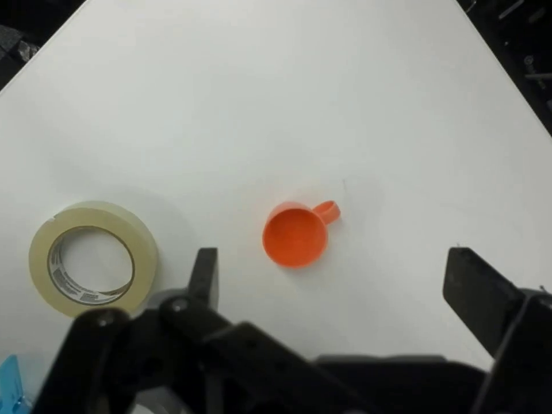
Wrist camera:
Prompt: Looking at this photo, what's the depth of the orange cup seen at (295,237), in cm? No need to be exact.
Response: 42 centimetres

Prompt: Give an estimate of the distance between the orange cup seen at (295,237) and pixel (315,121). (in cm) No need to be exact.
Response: 11 centimetres

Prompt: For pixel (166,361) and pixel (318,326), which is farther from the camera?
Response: pixel (318,326)

